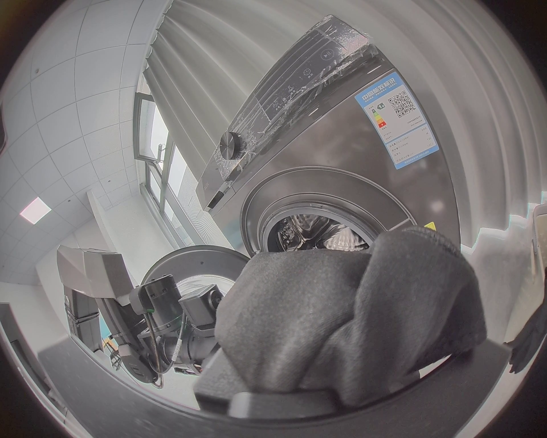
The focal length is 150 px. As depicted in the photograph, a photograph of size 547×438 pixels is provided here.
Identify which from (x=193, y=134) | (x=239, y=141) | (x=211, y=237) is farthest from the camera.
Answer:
(x=211, y=237)

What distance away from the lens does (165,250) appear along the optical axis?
9.952 ft

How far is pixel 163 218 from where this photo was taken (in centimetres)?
310.5

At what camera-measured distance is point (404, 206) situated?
0.171 meters

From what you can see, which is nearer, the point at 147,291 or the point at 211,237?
the point at 147,291

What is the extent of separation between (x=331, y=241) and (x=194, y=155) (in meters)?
1.129

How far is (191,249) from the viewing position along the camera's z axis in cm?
39.3

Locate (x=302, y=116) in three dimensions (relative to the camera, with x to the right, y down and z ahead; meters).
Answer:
(0.042, -0.150, 0.187)

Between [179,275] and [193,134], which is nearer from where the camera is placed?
[179,275]

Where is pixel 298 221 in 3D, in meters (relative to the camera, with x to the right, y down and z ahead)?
(0.118, 0.012, 0.693)

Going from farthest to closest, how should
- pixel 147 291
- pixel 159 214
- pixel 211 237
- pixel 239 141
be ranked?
pixel 159 214 → pixel 211 237 → pixel 239 141 → pixel 147 291

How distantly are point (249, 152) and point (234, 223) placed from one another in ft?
0.762

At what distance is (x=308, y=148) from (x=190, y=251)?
1.285 ft

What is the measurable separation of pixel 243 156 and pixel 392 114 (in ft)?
0.840

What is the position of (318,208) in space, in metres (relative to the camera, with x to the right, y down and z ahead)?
(0.080, -0.020, 0.259)

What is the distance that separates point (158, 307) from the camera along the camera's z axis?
12.0 cm

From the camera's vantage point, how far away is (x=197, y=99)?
2.494 ft

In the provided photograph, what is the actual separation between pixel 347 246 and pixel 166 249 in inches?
151.15

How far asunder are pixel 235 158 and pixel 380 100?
272 millimetres

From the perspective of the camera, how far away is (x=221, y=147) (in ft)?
0.968

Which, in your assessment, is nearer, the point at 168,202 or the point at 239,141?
the point at 239,141

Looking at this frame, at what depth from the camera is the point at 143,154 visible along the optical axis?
6.690ft

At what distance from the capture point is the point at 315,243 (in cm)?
69.4
